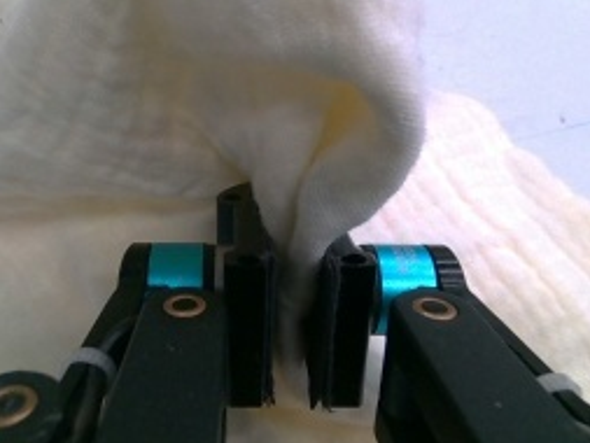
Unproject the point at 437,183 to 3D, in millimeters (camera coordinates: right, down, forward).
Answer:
(49, -14, 185)

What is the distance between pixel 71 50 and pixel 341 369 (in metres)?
0.07

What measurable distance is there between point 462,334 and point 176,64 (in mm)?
65

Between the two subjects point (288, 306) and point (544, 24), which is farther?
point (544, 24)

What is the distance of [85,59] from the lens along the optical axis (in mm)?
89

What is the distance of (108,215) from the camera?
0.12 meters

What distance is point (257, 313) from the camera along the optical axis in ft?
0.27

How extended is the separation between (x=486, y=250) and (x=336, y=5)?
0.385 ft

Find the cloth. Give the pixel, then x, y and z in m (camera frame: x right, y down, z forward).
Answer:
[120, 99], at (-0.034, -0.024, 0.095)

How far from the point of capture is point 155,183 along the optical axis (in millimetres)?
114

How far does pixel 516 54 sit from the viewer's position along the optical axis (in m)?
0.24

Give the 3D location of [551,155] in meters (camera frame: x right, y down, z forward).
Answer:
(0.096, -0.025, 0.205)

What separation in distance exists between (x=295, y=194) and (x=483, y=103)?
151 mm

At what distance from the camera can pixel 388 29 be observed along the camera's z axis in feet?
0.26

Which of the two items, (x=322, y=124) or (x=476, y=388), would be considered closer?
(x=476, y=388)

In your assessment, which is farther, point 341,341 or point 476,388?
point 341,341

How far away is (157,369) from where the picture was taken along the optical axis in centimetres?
5.9

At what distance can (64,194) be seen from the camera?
11.5 centimetres
